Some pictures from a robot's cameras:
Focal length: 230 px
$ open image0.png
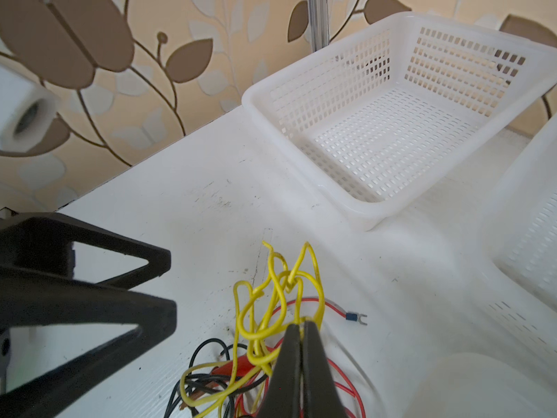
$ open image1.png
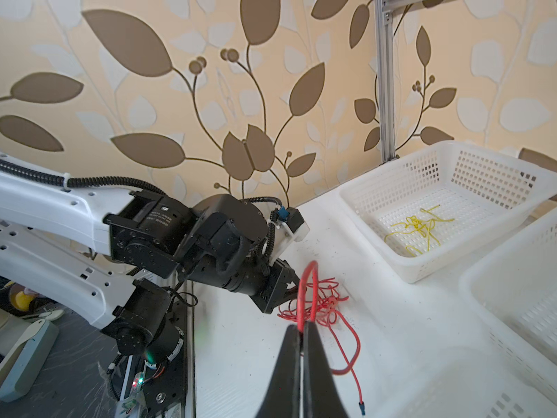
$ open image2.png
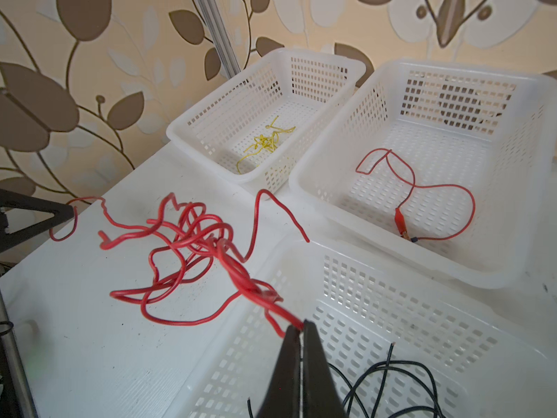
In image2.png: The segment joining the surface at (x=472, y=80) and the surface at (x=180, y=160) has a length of 24.2 in.
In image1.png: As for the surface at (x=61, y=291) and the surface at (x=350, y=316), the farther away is the surface at (x=350, y=316).
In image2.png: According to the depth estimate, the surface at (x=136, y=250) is 18.4 in from the camera.
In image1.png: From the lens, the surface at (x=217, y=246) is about 11.1 in away.
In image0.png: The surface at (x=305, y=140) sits 15.7 in from the camera.
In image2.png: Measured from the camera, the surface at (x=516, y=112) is 13.1 in away.
